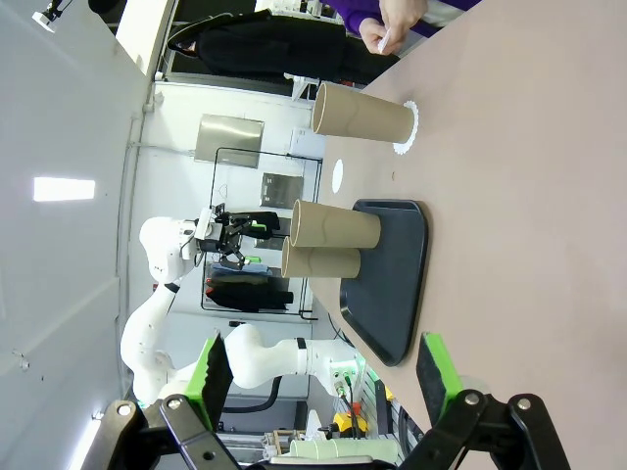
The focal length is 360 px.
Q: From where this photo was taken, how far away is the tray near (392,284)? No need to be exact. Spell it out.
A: fifty-eight centimetres
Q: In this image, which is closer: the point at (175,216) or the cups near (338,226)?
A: the cups near (338,226)
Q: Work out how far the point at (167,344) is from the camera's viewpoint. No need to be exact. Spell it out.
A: four hundred thirteen centimetres
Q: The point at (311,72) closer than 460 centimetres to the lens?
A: yes
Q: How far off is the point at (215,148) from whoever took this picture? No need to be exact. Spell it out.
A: four hundred three centimetres
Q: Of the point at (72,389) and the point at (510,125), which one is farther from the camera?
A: the point at (72,389)
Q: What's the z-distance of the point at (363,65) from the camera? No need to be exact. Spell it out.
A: two hundred twenty-two centimetres
